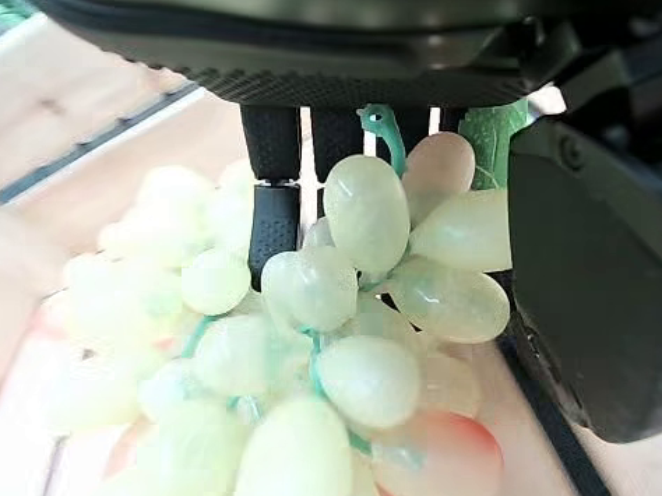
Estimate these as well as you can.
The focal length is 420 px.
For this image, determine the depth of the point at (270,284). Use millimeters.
105

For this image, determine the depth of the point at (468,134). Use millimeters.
117

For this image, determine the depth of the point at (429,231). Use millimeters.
111

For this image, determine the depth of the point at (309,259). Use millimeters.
102

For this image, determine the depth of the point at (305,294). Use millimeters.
100

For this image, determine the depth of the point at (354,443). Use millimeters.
103

